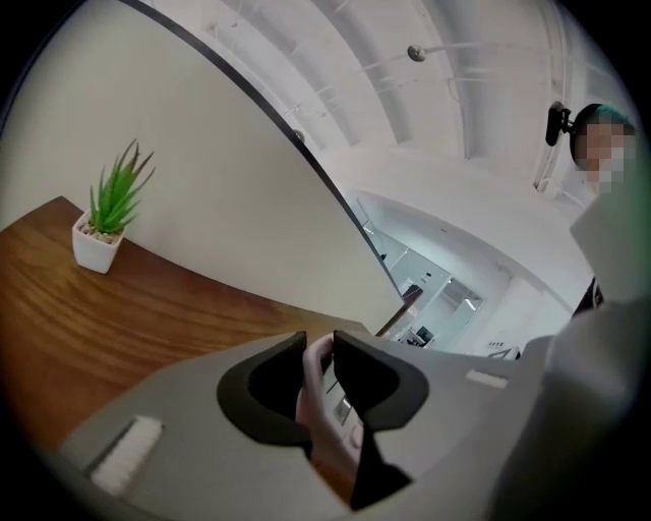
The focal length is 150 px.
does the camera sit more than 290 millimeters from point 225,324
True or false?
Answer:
False.
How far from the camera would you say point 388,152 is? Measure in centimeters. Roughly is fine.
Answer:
About 290 centimeters.
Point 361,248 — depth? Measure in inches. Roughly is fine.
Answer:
About 16 inches.
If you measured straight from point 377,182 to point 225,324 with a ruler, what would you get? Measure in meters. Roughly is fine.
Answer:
About 3.27 meters.
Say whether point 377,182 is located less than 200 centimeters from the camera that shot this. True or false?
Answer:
False.
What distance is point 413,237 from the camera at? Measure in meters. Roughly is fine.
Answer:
About 3.57 meters.
